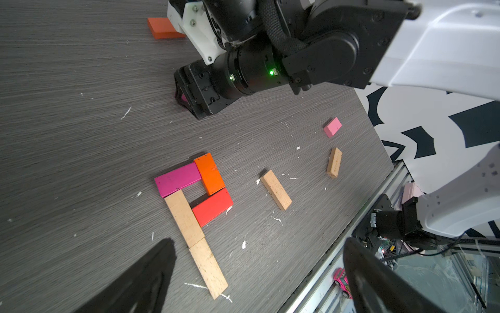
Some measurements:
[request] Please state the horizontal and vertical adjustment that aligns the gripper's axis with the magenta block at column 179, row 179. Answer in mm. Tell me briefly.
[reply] Go 114 millimeters left and 66 millimeters down.
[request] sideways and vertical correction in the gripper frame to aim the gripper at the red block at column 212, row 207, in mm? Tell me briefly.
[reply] You'd move 66 millimeters left and 110 millimeters down.
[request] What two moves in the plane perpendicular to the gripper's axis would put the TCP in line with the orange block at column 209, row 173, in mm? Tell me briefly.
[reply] Go 74 millimeters left and 73 millimeters down.
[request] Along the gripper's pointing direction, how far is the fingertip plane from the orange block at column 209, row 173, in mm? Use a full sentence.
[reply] Along the tool axis, the orange block at column 209, row 173 sits beyond the tool tip by 177 millimeters.
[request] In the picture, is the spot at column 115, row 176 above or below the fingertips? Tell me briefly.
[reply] The spot at column 115, row 176 appears above the fingertips in the picture.
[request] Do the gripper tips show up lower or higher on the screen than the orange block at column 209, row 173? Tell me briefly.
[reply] The gripper tips are lower in the photo.
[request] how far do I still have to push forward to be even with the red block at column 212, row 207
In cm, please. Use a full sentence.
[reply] The remaining forward travel before the fingers are even with the red block at column 212, row 207 is 14.4 centimeters.
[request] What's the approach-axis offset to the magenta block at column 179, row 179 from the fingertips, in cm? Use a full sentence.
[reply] The along-axis distance from the fingertips to the magenta block at column 179, row 179 works out to 15.3 centimeters.
